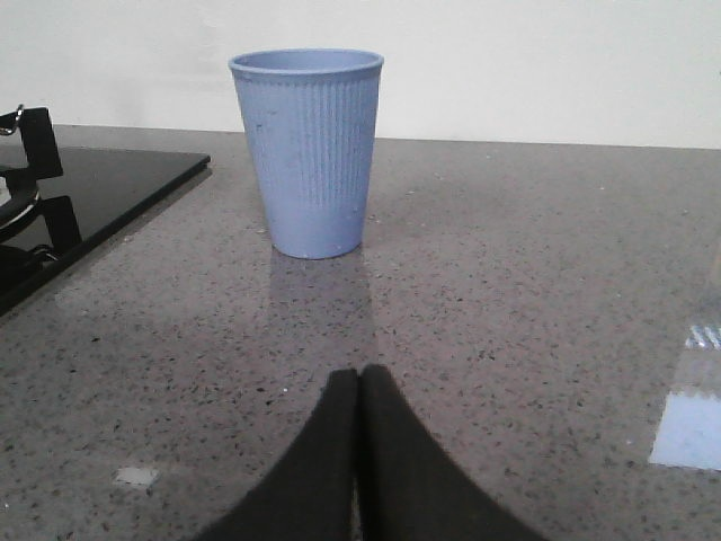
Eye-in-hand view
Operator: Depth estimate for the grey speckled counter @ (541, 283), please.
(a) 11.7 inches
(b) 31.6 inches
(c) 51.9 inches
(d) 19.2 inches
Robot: (a)
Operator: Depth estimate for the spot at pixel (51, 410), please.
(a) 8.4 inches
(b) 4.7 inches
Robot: (a)
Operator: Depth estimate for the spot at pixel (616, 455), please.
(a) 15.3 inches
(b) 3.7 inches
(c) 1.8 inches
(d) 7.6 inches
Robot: (d)
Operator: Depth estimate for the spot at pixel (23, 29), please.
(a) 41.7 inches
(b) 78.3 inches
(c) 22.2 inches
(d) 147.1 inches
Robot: (c)
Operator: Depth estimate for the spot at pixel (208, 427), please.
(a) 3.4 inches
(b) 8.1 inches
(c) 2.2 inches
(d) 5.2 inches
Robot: (b)
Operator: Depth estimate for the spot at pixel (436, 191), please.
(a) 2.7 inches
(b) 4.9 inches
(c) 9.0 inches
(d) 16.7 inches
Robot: (d)
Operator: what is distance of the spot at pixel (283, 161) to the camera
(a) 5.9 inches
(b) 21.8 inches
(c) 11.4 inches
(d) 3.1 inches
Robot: (c)
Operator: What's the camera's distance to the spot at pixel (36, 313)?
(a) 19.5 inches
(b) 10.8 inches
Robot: (b)
